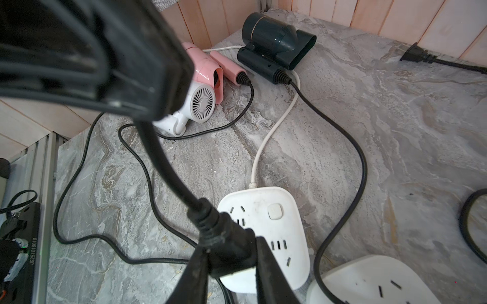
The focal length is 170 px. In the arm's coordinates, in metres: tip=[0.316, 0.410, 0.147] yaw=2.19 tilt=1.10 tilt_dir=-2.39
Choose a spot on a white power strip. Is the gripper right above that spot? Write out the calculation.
White power strip: at (374, 280)
Where the gripper would land: (234, 246)
Error right in the image ~ 0.098 m
Error up in the image ~ -0.014 m
Image right, in the arm's axes = (cos(yaw), sin(yaw)) = (cos(2.19), sin(2.19)) = (-0.580, 0.814)
Image up, in the arm's axes = (-sin(yaw), cos(yaw)) = (-0.814, -0.580)
Move = error right * image right + error up * image up = 0.098 * (-0.580, 0.814) + (-0.014) * (-0.814, -0.580) = (-0.045, 0.088) m
Goal = tip + move = (0.316, 0.410) + (-0.045, 0.088) = (0.271, 0.498) m
Distance to move = sqrt((-0.045)**2 + 0.088**2) = 0.099 m
Lined up (within 0.02 m)? 0.099 >= 0.02, so no
